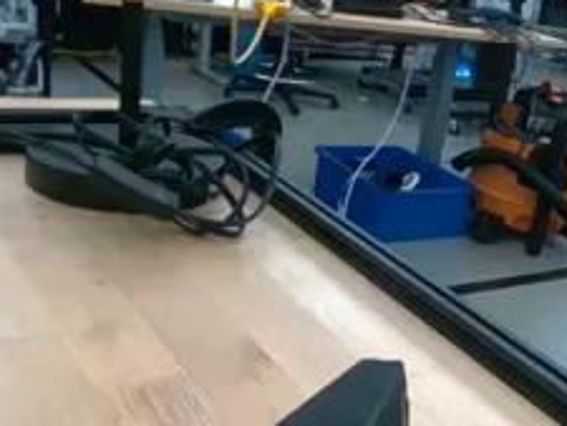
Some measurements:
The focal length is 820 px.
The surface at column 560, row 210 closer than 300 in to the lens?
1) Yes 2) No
1
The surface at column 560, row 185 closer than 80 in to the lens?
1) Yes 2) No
2
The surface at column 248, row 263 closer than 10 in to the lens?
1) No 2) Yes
1
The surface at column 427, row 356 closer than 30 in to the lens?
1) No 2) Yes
2
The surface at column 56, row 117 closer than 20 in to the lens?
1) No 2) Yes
1
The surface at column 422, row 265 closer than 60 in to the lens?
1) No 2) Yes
1
